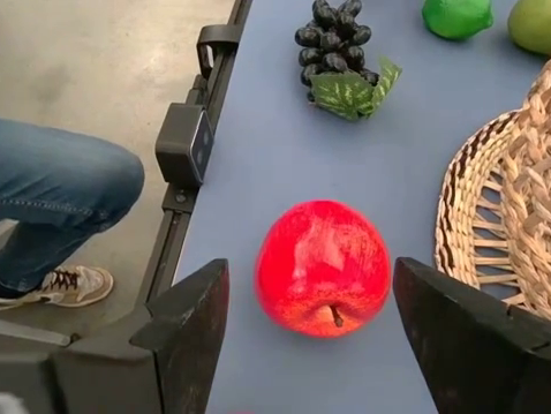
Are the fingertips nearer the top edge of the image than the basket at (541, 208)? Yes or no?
No.
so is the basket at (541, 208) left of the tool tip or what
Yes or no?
No
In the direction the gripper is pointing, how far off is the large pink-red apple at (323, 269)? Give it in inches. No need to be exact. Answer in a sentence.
Depth-wise, along the approach, the large pink-red apple at (323, 269) lies in front of the fingers by 3 inches.
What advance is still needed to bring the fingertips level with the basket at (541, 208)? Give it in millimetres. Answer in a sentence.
The forward offset of the basket at (541, 208) from the gripper's fingertips along the approach axis is 85 millimetres.
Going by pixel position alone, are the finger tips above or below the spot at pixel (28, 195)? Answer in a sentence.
In the frame, the finger tips are below the spot at pixel (28, 195).
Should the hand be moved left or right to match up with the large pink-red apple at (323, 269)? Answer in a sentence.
Relative to the end effector, the large pink-red apple at (323, 269) falls on the right.
